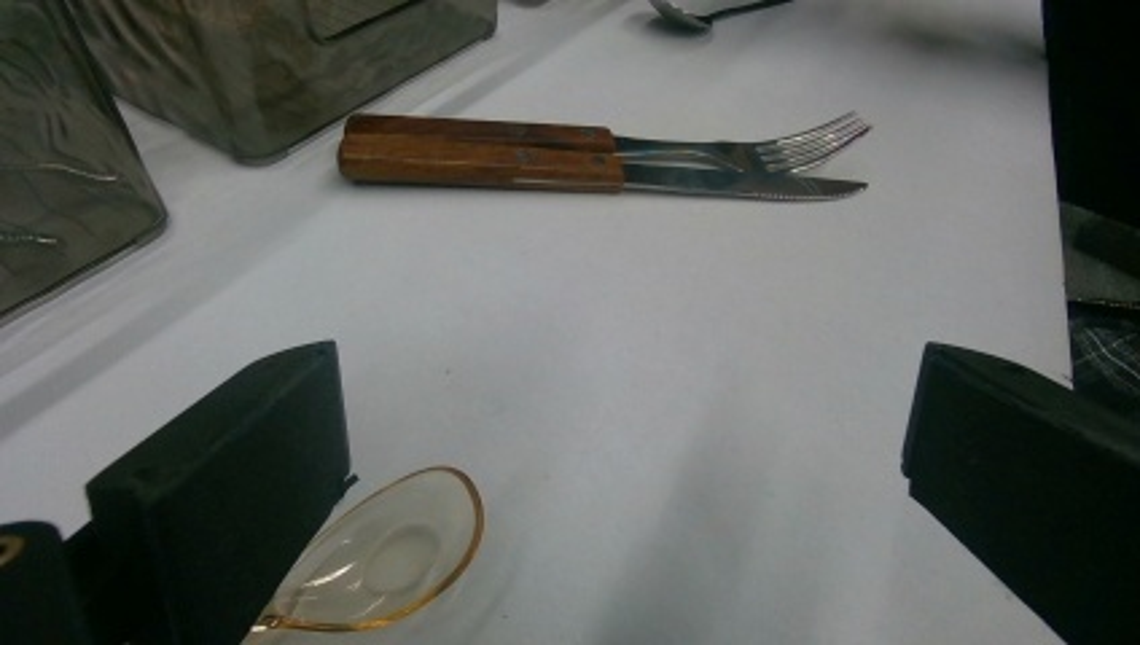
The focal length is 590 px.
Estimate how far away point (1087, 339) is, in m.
0.30
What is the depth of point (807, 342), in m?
0.18
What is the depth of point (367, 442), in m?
0.14
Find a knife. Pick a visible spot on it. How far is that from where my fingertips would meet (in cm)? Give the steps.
Where the fingertips would meet: pixel (620, 361), depth ≈ 11.4 cm
Knife: pixel (418, 159), depth ≈ 19.7 cm
Ahead = object depth - fingertip depth = 19.7 - 11.4 = 8.3 cm
Right of the fingertips ≈ -6.1 cm
Down from the fingertips ≈ -6.2 cm
Total distance = sqrt(ahead^2 + right^2 + down^2) = sqrt(8.3^2 + (-6.1)^2 + (-6.2)^2) = 12.0 cm
